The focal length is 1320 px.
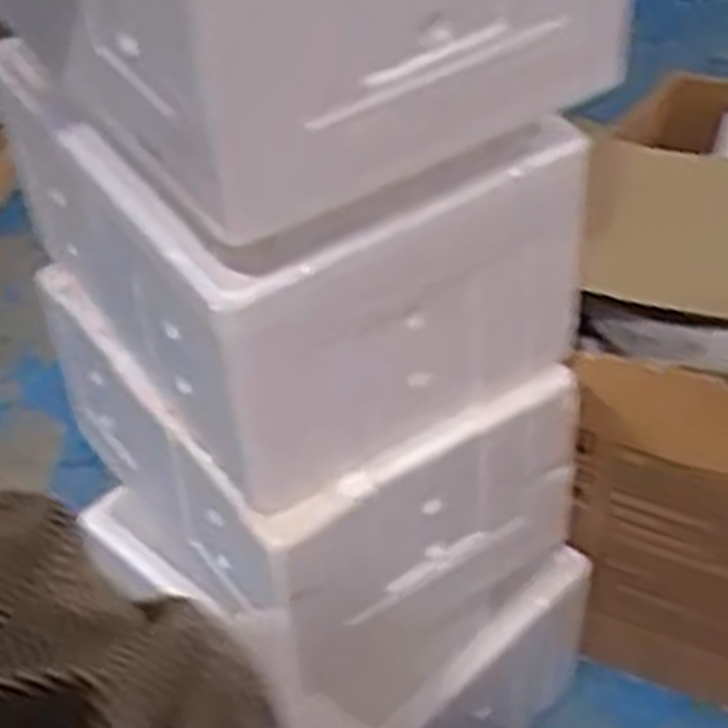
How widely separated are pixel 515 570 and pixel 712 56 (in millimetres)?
1660

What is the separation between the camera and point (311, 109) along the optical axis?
91.2cm

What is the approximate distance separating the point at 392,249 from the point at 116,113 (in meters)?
0.244

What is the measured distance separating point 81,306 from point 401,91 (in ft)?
1.793

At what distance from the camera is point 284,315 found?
104.0 centimetres

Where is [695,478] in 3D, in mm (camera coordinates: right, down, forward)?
(346, 120, 1389)

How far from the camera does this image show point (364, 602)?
4.309 feet

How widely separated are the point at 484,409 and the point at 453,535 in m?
0.148

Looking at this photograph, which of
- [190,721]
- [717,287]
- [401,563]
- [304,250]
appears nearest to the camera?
[190,721]

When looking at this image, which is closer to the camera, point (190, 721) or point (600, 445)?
point (190, 721)

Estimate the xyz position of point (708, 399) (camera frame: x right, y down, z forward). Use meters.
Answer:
(0.350, 0.037, 1.358)

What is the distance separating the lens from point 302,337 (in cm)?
107.7

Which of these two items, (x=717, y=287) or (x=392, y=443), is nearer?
(x=392, y=443)

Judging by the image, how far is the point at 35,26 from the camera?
113.4 cm

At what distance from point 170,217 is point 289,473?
248 mm

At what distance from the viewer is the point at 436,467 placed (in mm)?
1269

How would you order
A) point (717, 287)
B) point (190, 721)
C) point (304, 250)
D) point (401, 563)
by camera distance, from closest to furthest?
point (190, 721) → point (304, 250) → point (401, 563) → point (717, 287)

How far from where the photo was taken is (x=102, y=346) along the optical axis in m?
1.382

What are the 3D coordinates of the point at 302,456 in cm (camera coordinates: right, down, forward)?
(-5.4, 8.1, 114.4)

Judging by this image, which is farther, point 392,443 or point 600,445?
point 600,445

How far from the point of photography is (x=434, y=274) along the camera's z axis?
1.135 m

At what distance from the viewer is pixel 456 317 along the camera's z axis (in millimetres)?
1182

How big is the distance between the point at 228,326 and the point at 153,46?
0.728 feet
